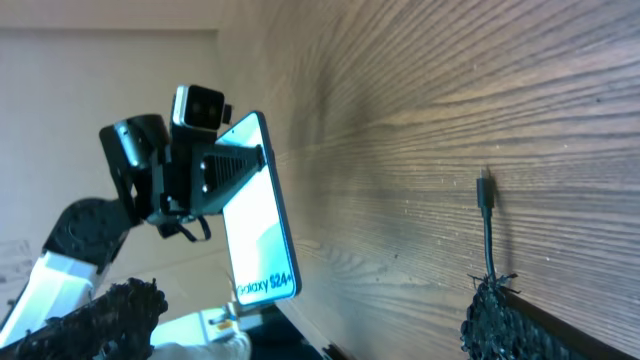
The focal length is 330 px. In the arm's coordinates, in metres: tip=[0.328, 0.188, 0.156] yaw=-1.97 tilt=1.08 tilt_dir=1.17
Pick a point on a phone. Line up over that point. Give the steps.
Phone: pixel (256, 224)
Spot straight below the gripper: (606, 183)
Error right in the picture ≈ -0.160 m
Error up in the picture ≈ -0.074 m
Picture right, in the arm's axes = (cos(yaw), sin(yaw)) = (cos(-1.97), sin(-1.97)) = (-0.389, -0.921)
Picture up, in the arm's axes = (-sin(yaw), cos(yaw)) = (0.921, -0.389)
Move = error right * picture right + error up * picture up = -0.160 * (-0.389, -0.921) + (-0.074) * (0.921, -0.389) = (-0.006, 0.176) m
New position = tip + move = (0.328, 0.188) + (-0.006, 0.176) = (0.322, 0.364) m
Distance to move = sqrt((-0.006)^2 + 0.176^2) = 0.176 m
Already lined up (within 0.02 m)? 0.176 >= 0.02, so no
